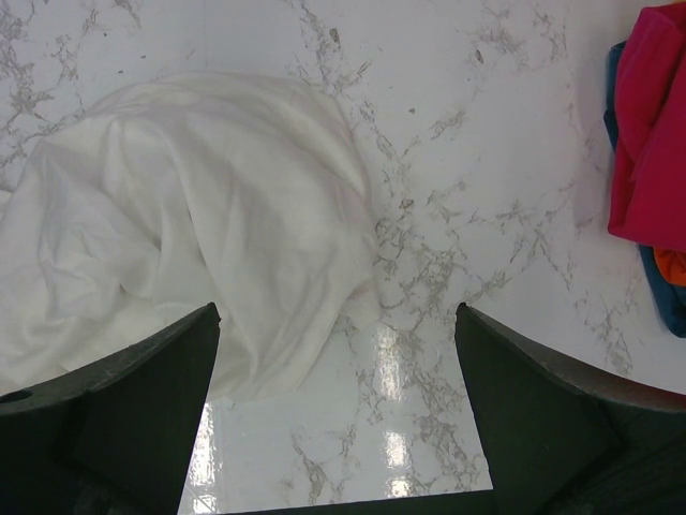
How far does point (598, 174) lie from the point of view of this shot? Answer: I'd estimate 357 mm.
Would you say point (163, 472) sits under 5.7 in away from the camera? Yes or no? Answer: yes
